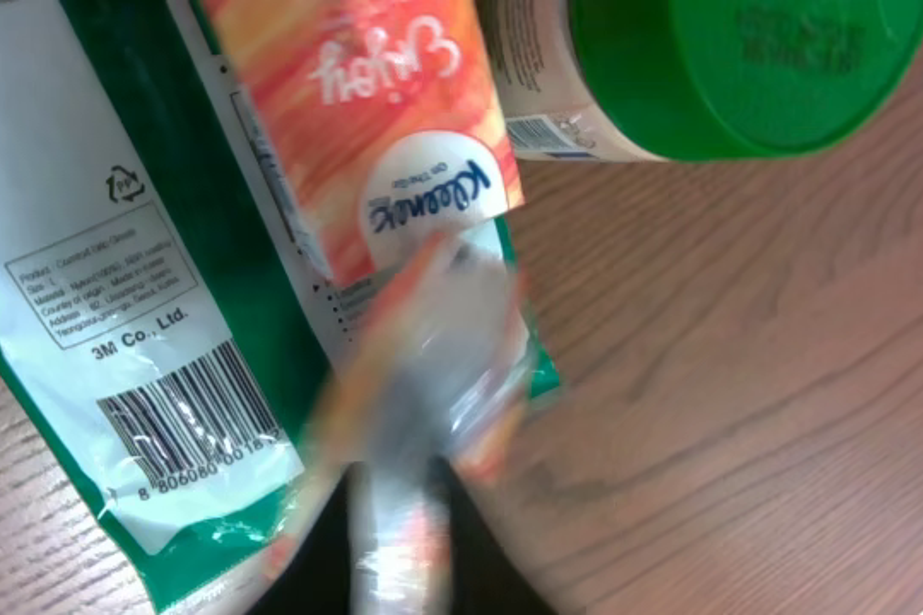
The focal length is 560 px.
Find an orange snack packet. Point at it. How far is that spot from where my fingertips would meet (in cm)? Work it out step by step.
Where the fingertips would meet: at (388, 508), depth: about 9.5 cm
Orange snack packet: at (363, 70), depth: about 11.0 cm
Ahead = object depth - fingertip depth = 11.0 - 9.5 = 1.5 cm
Right of the fingertips: about -0.5 cm
Down from the fingertips: about -8.1 cm
Straight-line distance = sqrt(ahead^2 + right^2 + down^2) = sqrt(1.5^2 + (-0.5)^2 + (-8.1)^2) = 8.3 cm
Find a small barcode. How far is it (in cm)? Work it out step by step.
Position in the image: (192, 421)
Edges: (127, 450), (255, 386)
Apparent size = sqrt((255 - 127)^2 + (450 - 386)^2) = 143 px
Actual size: about 3.5 cm
Distance from the camera = focal length * actual size / apparent size = 560 * 3.5 / 143 = 13.7 cm
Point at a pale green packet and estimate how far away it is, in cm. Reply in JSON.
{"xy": [74, 187], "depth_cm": 12.2}
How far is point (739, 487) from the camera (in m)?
0.254
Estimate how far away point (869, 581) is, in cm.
31.9
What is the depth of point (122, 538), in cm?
14.6
